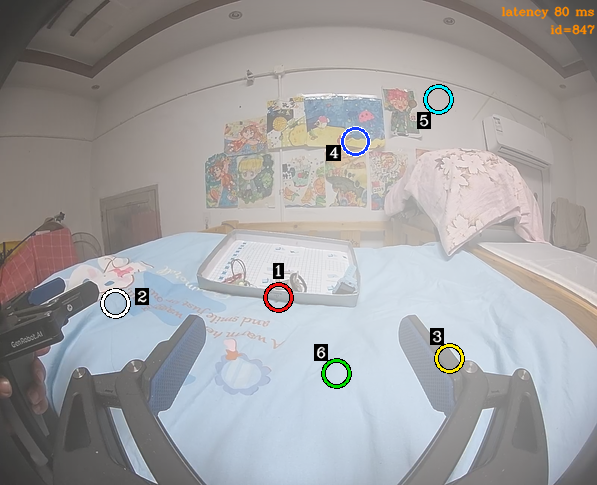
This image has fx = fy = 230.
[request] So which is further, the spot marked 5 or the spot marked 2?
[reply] spot marked 5
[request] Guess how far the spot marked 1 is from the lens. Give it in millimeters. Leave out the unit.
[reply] 456
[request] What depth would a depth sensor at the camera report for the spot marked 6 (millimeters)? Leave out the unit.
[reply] 230
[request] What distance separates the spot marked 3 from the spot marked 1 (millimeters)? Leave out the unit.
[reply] 409
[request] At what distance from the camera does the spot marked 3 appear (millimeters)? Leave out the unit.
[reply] 61
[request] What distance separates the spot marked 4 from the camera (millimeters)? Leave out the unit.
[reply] 1292
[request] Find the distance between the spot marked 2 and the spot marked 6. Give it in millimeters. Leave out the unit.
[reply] 388
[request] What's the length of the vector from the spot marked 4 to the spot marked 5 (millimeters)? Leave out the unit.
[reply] 747
